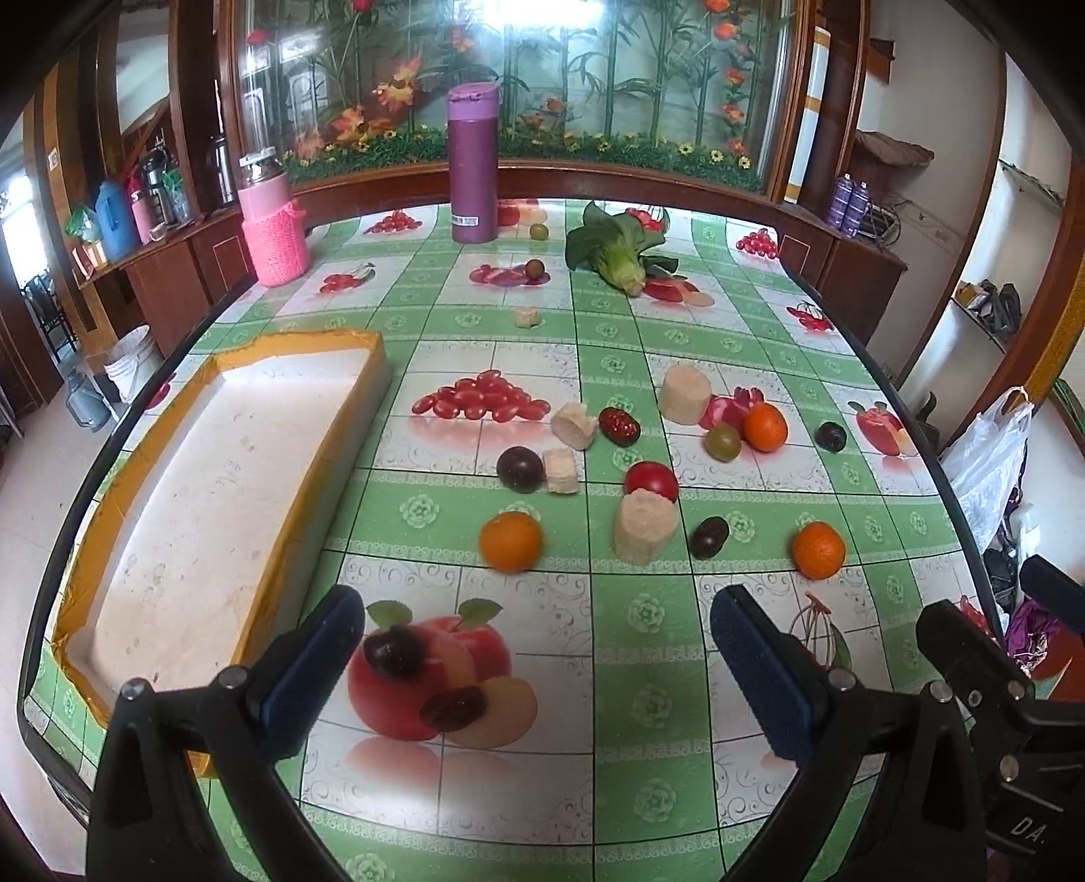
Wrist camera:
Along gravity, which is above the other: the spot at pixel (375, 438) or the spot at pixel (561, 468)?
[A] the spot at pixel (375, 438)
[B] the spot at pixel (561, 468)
B
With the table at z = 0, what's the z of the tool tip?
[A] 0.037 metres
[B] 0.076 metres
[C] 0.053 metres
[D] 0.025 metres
B
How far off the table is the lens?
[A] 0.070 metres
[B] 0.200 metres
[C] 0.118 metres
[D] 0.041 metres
B
